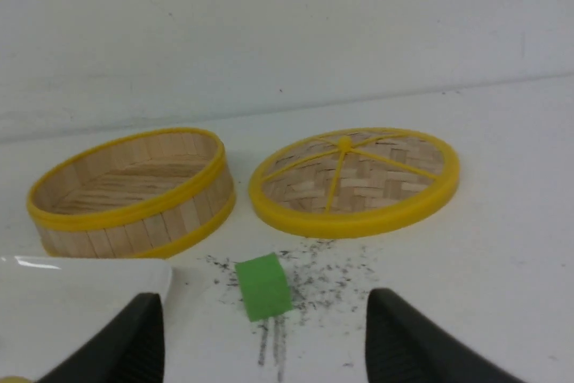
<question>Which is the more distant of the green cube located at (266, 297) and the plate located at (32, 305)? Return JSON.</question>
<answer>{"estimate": "plate"}</answer>
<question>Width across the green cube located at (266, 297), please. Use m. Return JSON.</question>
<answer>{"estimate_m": 0.035}</answer>
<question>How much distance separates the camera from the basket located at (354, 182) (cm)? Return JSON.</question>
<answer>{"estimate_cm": 47.6}</answer>
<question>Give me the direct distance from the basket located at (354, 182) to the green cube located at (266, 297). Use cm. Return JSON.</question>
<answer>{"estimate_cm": 16.9}</answer>
